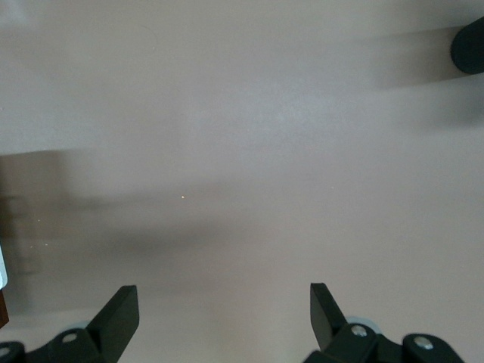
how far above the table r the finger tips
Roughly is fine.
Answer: 446 mm
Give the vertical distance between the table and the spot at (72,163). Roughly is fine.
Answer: 0 mm
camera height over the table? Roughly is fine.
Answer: 601 mm
